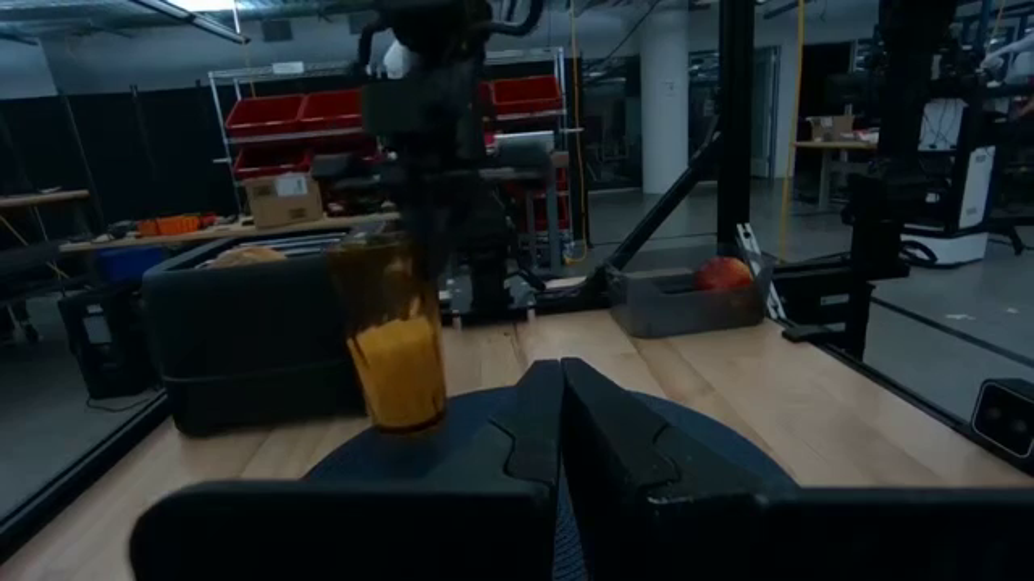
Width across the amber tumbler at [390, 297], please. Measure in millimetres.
I'd estimate 75 mm.

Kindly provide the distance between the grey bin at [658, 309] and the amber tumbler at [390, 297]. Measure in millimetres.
Best guess: 390 mm.

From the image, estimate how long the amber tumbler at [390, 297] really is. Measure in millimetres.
around 160 mm

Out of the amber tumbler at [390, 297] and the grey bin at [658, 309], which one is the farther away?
The grey bin is farther.

